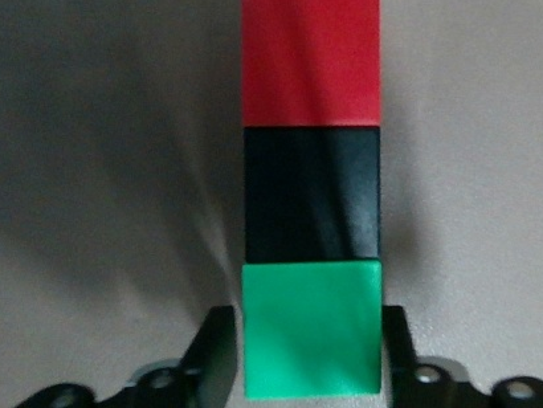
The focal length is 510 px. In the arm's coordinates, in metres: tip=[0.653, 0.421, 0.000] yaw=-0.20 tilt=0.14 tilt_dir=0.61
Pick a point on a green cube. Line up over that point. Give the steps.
Green cube: pixel (313, 331)
Where the gripper would land: (307, 331)
Gap right in the picture ≈ 0.000 m
Gap up in the picture ≈ 0.013 m
Picture right, in the arm's axes = (cos(yaw), sin(yaw)) = (cos(-0.20), sin(-0.20)) = (0.980, -0.199)
Picture up, in the arm's axes = (-sin(yaw), cos(yaw)) = (0.199, 0.980)
Move = gap right × picture right + gap up × picture up = 0.000 × (0.980, -0.199) + 0.013 × (0.199, 0.980) = (0.003, 0.013) m
New position = tip + move = (0.653, 0.421) + (0.003, 0.013) = (0.656, 0.434) m
Distance to move = √(0.003² + 0.013²) = 0.013 m
Already lined up (within 0.02 m)? 0.013 < 0.02, so yes
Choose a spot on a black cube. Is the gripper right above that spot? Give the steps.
Black cube: pixel (313, 195)
Where the gripper would land: (307, 331)
Gap right in the picture ≈ 0.000 m
Gap up in the picture ≈ 0.048 m
Picture right, in the arm's axes = (cos(yaw), sin(yaw)) = (cos(-0.20), sin(-0.20)) = (0.980, -0.199)
Picture up, in the arm's axes = (-sin(yaw), cos(yaw)) = (0.199, 0.980)
Move = gap right × picture right + gap up × picture up = 0.000 × (0.980, -0.199) + 0.048 × (0.199, 0.980) = (0.010, 0.047) m
New position = tip + move = (0.653, 0.421) + (0.010, 0.047) = (0.663, 0.468) m
Distance to move = √(0.010² + 0.047²) = 0.048 m
Lined up (within 0.02 m)? 0.048 ≥ 0.02, so no
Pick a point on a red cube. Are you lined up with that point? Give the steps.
Red cube: pixel (313, 57)
Where the gripper would land: (307, 331)
Gap right in the picture ≈ 0.001 m
Gap up in the picture ≈ 0.082 m
Picture right, in the arm's axes = (cos(yaw), sin(yaw)) = (cos(-0.20), sin(-0.20)) = (0.980, -0.199)
Picture up, in the arm's axes = (-sin(yaw), cos(yaw)) = (0.199, 0.980)
Move = gap right × picture right + gap up × picture up = 0.001 × (0.980, -0.199) + 0.082 × (0.199, 0.980) = (0.017, 0.080) m
New position = tip + move = (0.653, 0.421) + (0.017, 0.080) = (0.670, 0.501) m
Distance to move = √(0.017² + 0.080²) = 0.082 m
Lined up (within 0.02 m)? 0.082 ≥ 0.02, so no
